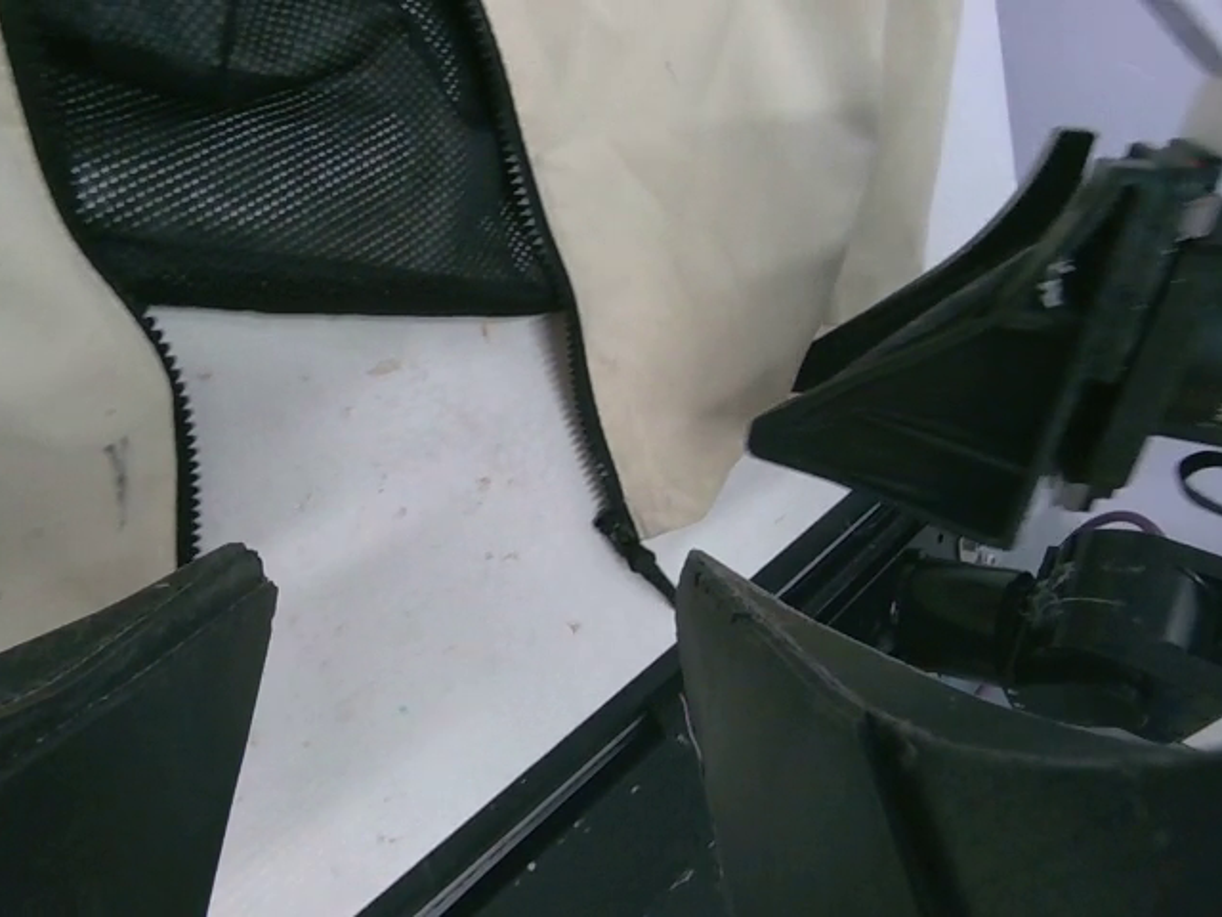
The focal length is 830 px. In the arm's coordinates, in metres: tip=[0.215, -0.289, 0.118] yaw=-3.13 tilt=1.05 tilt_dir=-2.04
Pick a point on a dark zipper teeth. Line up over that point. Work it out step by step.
Dark zipper teeth: at (146, 319)
Going straight down, the gripper lands at: (238, 524)
Error right in the picture ≈ -0.026 m
Error up in the picture ≈ 0.054 m
Picture right, in the arm's axes = (cos(yaw), sin(yaw)) = (cos(-3.13), sin(-3.13)) = (-1.000, -0.012)
Picture up, in the arm's axes = (-sin(yaw), cos(yaw)) = (0.012, -1.000)
Move = error right × picture right + error up × picture up = -0.026 × (-1.000, -0.012) + 0.054 × (0.012, -1.000) = (0.027, -0.054) m
Goal = tip + move = (0.215, -0.289) + (0.027, -0.054) = (0.242, -0.343) m
Distance to move = √(0.027² + (-0.054)²) = 0.060 m
Lined up before moving (within 0.02 m)? 0.060 ≥ 0.02, so no
